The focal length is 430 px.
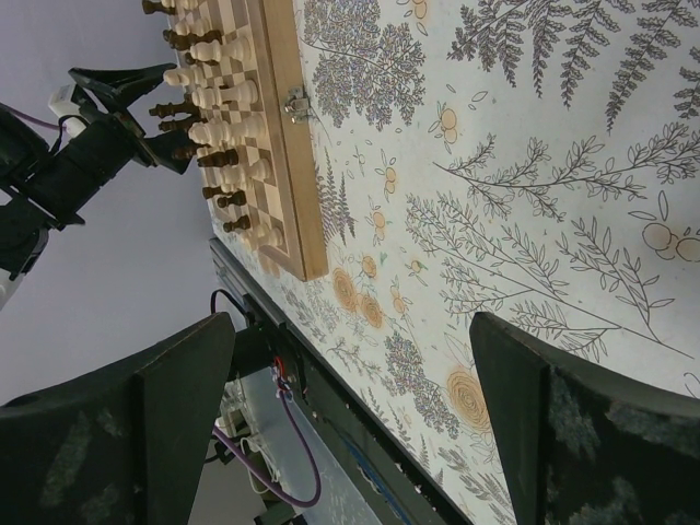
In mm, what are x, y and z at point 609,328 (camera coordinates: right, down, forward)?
(101, 24, 168)

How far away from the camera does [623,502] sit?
6.8 centimetres

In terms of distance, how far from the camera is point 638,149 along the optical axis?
0.459ft

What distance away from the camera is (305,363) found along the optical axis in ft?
1.737

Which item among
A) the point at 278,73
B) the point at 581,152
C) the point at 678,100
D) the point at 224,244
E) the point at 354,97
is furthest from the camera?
the point at 224,244

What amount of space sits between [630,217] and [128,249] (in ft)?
2.591

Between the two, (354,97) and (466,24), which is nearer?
(466,24)

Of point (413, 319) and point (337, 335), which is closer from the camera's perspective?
point (413, 319)

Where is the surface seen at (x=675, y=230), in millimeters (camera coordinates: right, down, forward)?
(105, -12, 138)

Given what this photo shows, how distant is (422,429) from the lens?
0.325 metres

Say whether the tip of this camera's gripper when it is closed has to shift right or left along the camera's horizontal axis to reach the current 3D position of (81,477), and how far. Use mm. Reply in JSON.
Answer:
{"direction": "left", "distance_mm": 43}

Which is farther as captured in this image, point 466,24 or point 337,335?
point 337,335

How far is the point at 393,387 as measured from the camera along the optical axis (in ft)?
1.133

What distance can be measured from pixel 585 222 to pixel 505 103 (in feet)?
0.194

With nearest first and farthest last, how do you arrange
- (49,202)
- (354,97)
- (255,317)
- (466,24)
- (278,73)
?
1. (466,24)
2. (354,97)
3. (278,73)
4. (49,202)
5. (255,317)

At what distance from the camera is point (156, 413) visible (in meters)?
0.094

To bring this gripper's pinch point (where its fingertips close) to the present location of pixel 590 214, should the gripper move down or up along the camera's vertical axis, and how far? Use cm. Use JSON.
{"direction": "up", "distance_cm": 3.9}

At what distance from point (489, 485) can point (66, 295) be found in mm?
749

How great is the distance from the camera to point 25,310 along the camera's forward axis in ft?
2.318

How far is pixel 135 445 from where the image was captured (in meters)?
0.085

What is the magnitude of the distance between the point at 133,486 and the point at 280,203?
0.994 ft

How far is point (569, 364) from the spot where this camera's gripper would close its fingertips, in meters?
0.074

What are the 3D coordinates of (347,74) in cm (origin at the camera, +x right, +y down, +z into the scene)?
(-0.4, -12.1, 26.9)

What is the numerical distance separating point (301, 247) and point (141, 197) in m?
0.503

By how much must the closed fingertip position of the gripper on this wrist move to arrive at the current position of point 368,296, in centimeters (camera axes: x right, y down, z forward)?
(1.2, 0.4, 18.7)

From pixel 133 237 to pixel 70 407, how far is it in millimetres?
772

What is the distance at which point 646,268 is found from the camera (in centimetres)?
14.9
